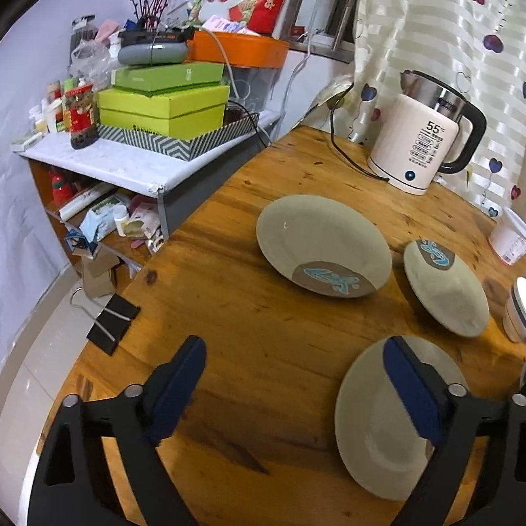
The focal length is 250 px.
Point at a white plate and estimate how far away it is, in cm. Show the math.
Pixel: (315, 240)
Endpoints: (257, 220), (390, 272)
Size in the image = sqrt((390 - 257)^2 + (272 - 220)^2) = 143 px
Real size: about 14.8 cm
Distance from the camera = focal length * real size / size in the image = 250 * 14.8 / 143 = 25.9 cm
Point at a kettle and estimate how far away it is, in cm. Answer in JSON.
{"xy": [416, 137], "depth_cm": 36.0}
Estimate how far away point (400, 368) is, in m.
0.090
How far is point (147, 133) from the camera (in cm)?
31.7
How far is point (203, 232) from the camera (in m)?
0.250
